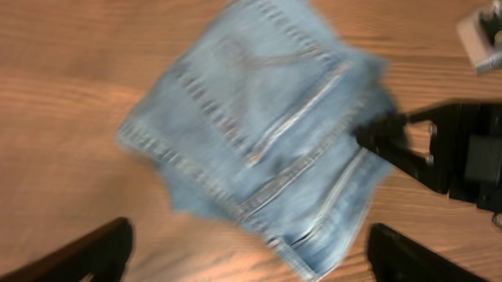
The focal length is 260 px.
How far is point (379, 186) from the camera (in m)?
0.325
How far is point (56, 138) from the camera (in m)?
0.234
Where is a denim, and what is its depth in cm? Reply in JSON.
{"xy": [243, 122], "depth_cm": 27.6}
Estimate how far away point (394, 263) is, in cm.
7.8
